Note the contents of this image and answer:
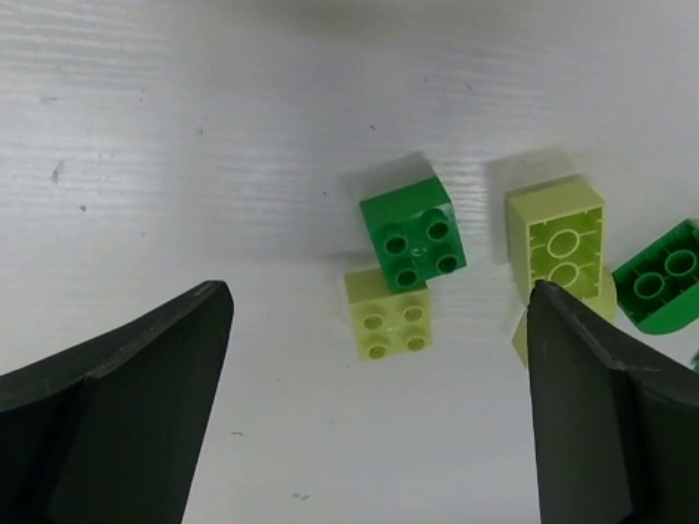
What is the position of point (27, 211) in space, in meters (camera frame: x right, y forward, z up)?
(-0.110, 0.202, 0.018)

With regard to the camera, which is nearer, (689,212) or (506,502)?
(689,212)

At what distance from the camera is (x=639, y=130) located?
0.22 meters

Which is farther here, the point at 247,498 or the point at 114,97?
the point at 247,498

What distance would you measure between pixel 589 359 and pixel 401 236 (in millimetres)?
117

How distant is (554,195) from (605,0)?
70mm

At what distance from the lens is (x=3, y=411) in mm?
74

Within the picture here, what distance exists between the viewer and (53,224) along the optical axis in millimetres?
207

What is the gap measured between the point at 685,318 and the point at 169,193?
21.2cm

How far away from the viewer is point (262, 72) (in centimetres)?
18.6

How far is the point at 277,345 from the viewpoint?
254 millimetres

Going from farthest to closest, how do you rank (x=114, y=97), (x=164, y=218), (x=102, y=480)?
1. (x=164, y=218)
2. (x=114, y=97)
3. (x=102, y=480)

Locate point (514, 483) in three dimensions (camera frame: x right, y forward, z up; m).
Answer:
(0.098, 0.344, -0.132)

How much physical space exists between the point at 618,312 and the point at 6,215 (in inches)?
10.21

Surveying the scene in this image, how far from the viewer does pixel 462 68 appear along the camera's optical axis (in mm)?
193

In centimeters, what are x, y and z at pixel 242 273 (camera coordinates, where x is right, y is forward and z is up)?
(-4.2, 23.0, -0.4)

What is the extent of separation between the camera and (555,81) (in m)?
0.20

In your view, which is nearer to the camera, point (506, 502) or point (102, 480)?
point (102, 480)

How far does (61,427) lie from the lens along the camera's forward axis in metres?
0.08

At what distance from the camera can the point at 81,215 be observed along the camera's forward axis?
0.21 metres

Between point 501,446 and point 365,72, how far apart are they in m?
0.23

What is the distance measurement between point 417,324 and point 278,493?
143mm

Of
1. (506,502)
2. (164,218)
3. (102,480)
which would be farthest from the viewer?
(506,502)
